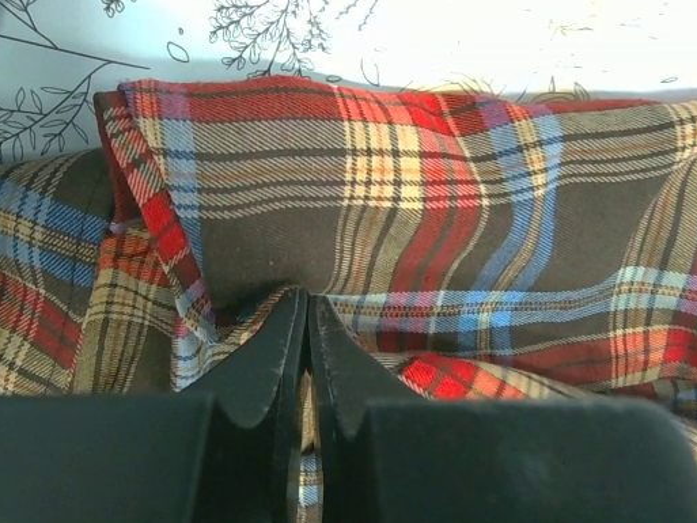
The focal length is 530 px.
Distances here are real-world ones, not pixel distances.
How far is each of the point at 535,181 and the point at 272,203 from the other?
8.2cm

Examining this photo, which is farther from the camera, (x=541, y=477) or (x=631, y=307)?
(x=631, y=307)

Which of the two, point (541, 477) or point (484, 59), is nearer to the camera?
point (541, 477)

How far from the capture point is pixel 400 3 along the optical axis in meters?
0.151

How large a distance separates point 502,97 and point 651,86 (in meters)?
0.054

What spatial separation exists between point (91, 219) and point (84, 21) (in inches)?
2.12

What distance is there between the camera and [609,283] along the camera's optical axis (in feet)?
0.644

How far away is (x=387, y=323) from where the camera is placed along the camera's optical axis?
0.586 ft

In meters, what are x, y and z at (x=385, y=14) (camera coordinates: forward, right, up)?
(0.151, 0.011, 0.071)

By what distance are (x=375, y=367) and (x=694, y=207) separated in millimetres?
152

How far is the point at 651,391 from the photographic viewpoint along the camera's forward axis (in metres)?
0.226

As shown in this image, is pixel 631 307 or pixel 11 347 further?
pixel 631 307

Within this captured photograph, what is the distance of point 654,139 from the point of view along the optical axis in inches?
6.75

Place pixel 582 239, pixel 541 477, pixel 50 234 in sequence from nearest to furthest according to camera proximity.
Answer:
pixel 541 477 → pixel 50 234 → pixel 582 239

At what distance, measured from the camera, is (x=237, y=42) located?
0.147 metres

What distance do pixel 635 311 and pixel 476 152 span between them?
97 millimetres

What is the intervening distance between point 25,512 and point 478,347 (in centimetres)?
18.0

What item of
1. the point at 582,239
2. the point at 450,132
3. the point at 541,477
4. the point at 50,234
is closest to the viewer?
the point at 541,477

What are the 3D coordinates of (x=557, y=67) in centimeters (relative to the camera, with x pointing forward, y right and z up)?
(17.2, 6.7, 6.2)

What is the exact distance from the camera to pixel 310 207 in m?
0.138

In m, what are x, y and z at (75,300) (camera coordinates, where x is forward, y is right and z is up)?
(0.142, -0.075, -0.011)

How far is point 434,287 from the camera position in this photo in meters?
0.175

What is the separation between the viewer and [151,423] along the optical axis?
0.117 feet
